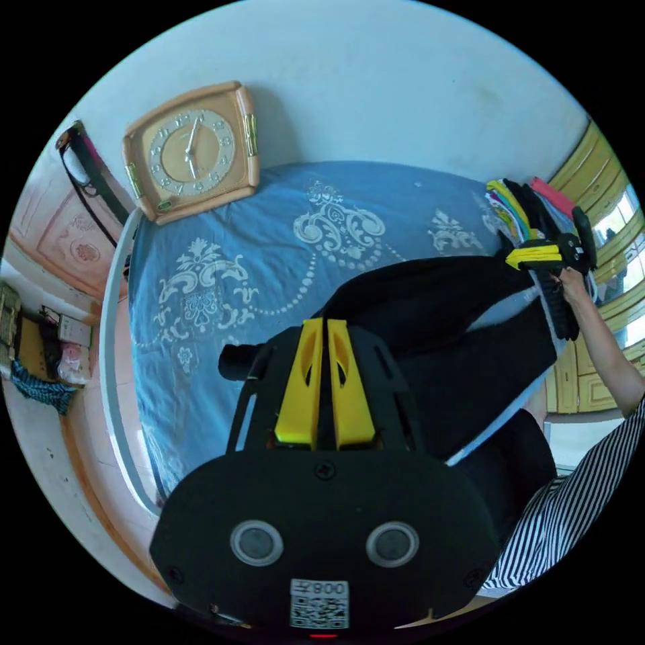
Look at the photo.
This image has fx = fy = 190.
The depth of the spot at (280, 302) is 42.8 cm.
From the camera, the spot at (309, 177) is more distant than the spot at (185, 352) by 16.2 cm.
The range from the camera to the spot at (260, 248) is 45.9 cm.
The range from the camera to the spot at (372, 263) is 47.2 cm.
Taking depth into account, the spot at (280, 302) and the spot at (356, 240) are 26.8 cm apart.
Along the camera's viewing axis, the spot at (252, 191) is 49.2 cm out.
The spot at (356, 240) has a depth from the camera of 48.6 cm.
